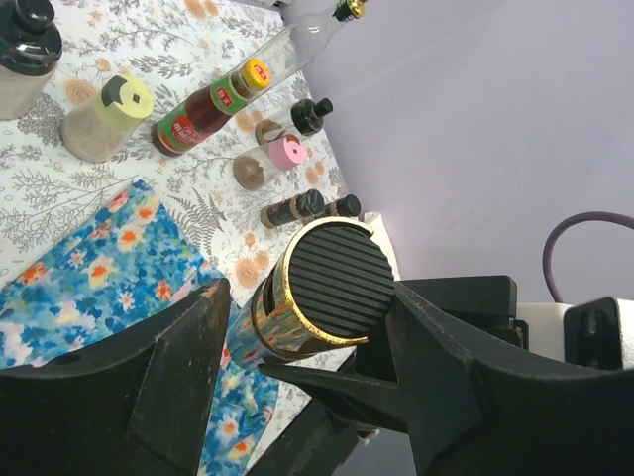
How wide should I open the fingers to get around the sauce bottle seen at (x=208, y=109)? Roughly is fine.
5 cm

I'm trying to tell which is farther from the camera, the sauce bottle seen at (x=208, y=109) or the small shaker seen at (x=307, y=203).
The small shaker

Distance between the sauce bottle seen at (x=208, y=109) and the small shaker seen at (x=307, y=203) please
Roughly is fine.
20 cm

